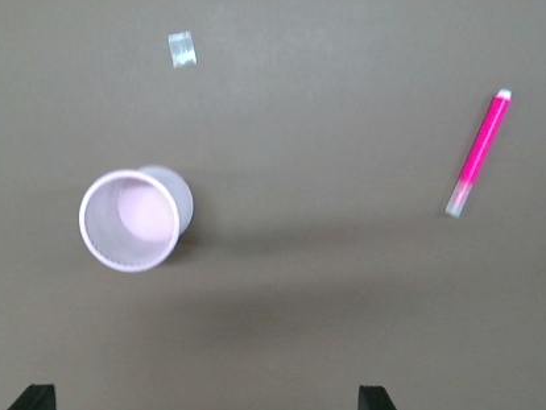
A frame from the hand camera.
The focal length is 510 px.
**Guess how far the pink cup near (136, 219) is from the lens. No need to be exact. Write numbers in words.**
Fifty-one centimetres

**How far off is pixel (368, 5) from whoever took this picture? No need to be exact. Write numbers in words.**
Forty-nine centimetres

**Depth reading at pixel (252, 263)? No need to be exact. Write numbers in words.**
Fifty-four centimetres

**Guess how far pixel (181, 53) is from the lens. No need to be exact. Write numbers in words.**
Fifty centimetres

**Compute the depth of pixel (230, 212) in camera coordinates. No need to be exact. Write numbers in words.**
Fifty-three centimetres

**If I'm looking through this camera, how far away is pixel (129, 16)? No need to be exact. Write numbers in words.**
Forty-nine centimetres

**What is the direct line distance between pixel (181, 53) and the pink cup near (136, 219)? No need to be exact. Write numbers in words.**
Seventeen centimetres

